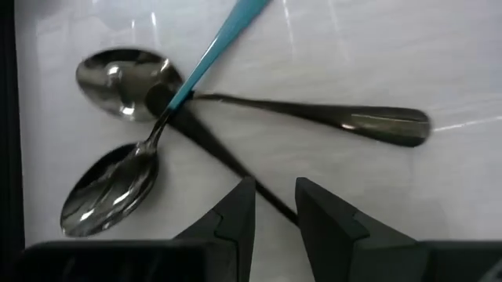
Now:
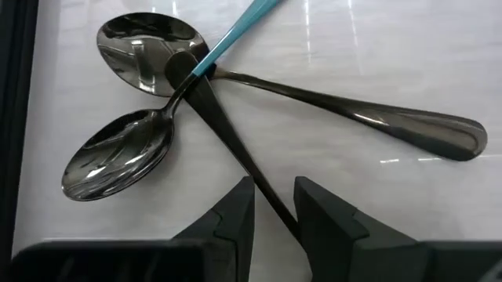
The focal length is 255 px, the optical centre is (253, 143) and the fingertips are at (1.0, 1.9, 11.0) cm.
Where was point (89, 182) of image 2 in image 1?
[82, 225]
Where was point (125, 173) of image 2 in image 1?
[114, 212]
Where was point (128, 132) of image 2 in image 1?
[115, 171]
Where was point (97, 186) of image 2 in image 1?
[91, 226]
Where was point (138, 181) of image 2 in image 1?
[130, 213]
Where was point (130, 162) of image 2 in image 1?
[119, 200]
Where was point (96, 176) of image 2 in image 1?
[88, 219]
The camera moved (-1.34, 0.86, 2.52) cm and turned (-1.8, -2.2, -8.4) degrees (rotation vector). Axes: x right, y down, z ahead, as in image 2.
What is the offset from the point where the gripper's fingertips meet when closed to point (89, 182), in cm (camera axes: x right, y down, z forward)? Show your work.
In image 1: (82, 225)
Lens distortion: small
Without the rotation = (82, 225) rotated by (1.8, 2.2, 8.4) degrees = (88, 190)
Shift in y = 190 - 182 = 8 px, too small to triangulate
Estimated depth ≈ 10.6 cm
Right of the camera = (x - centre x) × depth / focal length = (89 - 253) × 10.6 / 255 = -6.8 cm
Down from the camera = (y - centre y) × depth / focal length = (182 - 143) × 10.6 / 255 = 1.6 cm
From the fingertips = (right, down, depth) - fingertips = (-6.8, 1.6, 10.6) - (1.0, 1.9, 11.0) = (-7.8, -0.3, -0.4) cm
Between the fingers? no
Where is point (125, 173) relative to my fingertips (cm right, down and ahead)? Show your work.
In image 1: (114, 212)
Lens distortion: small, but the point shifts too little to triangulate reliably
Estimated depth ≈ 10.6 cm
Right of the camera = (x - centre x) × depth / focal length = (125 - 253) × 10.6 / 255 = -5.3 cm
Down from the camera = (y - centre y) × depth / focal length = (173 - 143) × 10.6 / 255 = 1.2 cm
From the fingertips = (right, down, depth) - fingertips = (-5.3, 1.2, 10.6) - (1.0, 1.9, 11.0) = (-6.3, -0.7, -0.4) cm
Between the fingers? no
